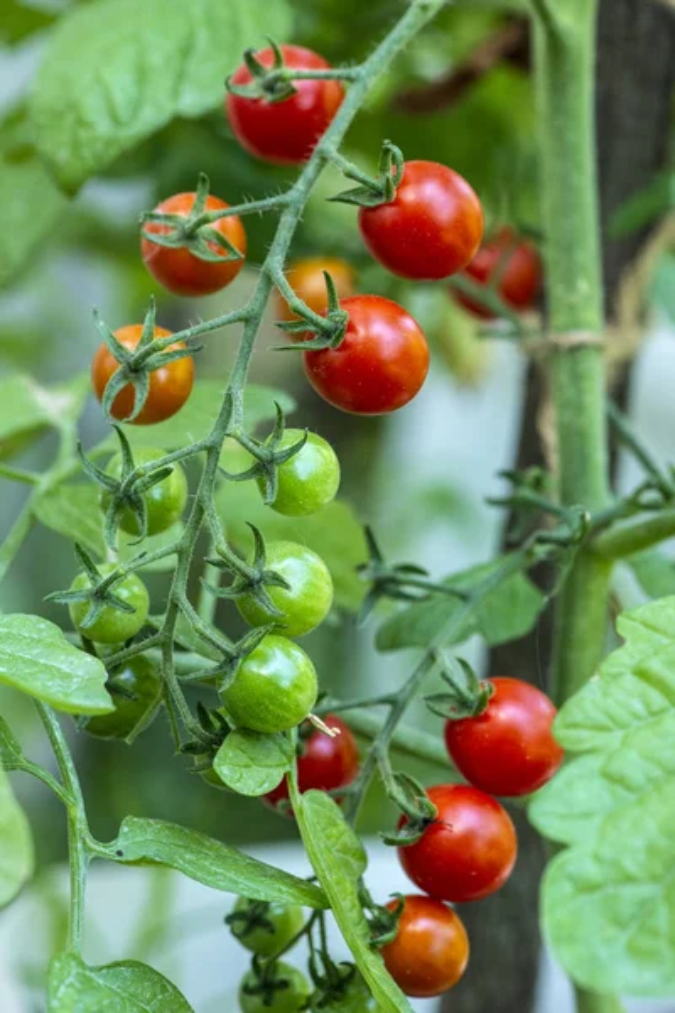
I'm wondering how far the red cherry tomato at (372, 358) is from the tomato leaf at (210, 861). About 11.7 centimeters, straight-line.
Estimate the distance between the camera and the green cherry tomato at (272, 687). Estimated at 40.2 centimeters.
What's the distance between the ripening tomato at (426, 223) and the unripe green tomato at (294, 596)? Somewhere around 9.3 centimeters.
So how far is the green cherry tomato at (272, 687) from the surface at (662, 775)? Around 8.4 centimeters.
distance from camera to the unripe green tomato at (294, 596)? The camera is 41.1 centimeters from the unripe green tomato at (294, 596).
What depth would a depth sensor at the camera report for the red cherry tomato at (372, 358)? It's 42.0 centimeters away.
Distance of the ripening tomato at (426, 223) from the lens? 43.3 centimeters, roughly.
